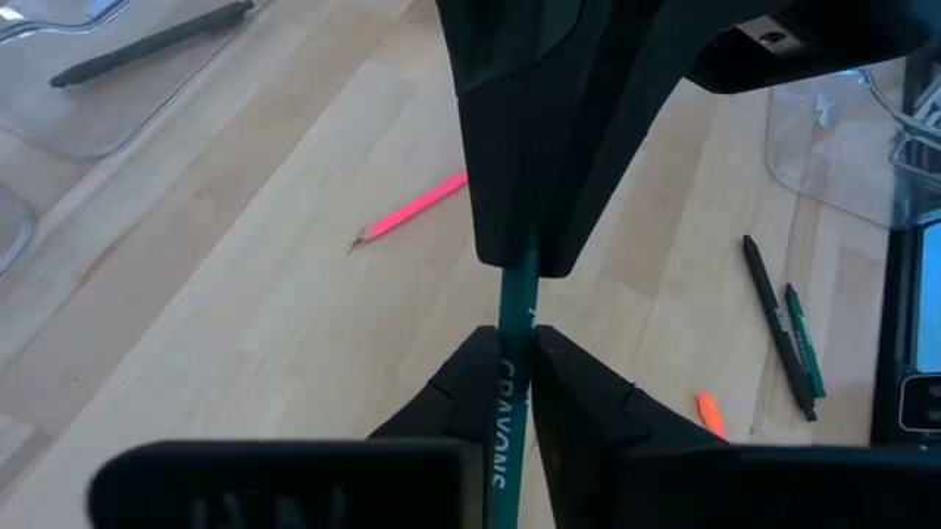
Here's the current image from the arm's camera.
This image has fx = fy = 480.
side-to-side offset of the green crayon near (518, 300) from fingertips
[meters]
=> Left: 0.001 meters
